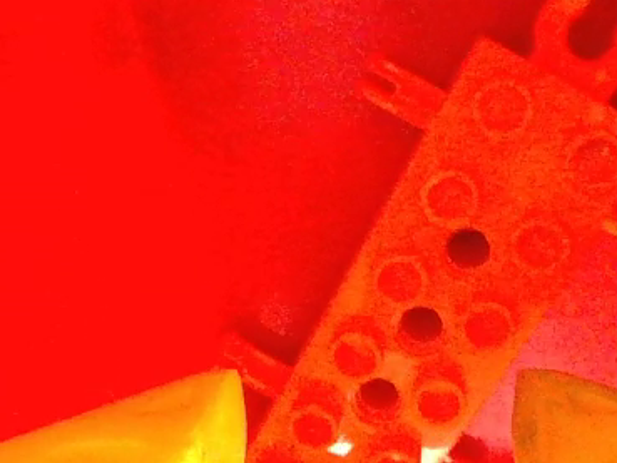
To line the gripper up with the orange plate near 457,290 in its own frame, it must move 4 mm up.
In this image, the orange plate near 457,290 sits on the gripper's right.
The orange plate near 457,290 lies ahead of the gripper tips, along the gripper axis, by 21 mm.
